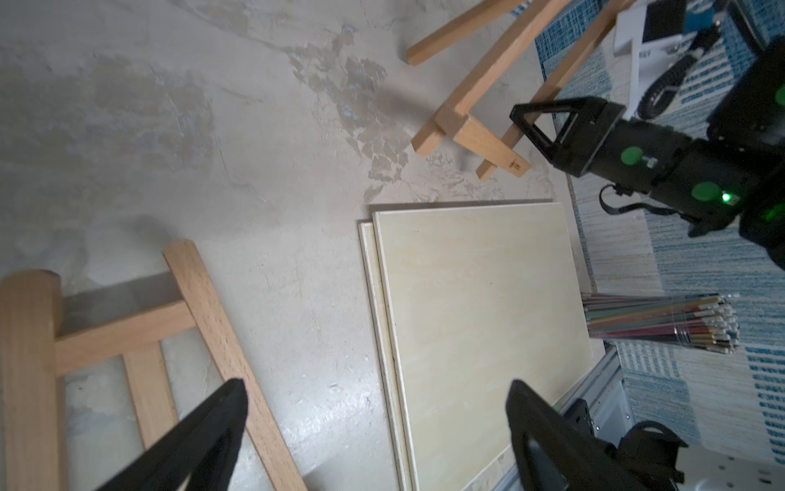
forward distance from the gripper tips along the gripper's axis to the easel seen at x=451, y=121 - 7.3 inches.
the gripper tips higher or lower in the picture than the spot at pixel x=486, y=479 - Higher.
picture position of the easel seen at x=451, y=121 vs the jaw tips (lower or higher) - Higher.
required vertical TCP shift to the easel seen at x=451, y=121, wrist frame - 2.6 inches up.
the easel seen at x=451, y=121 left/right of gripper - Right.
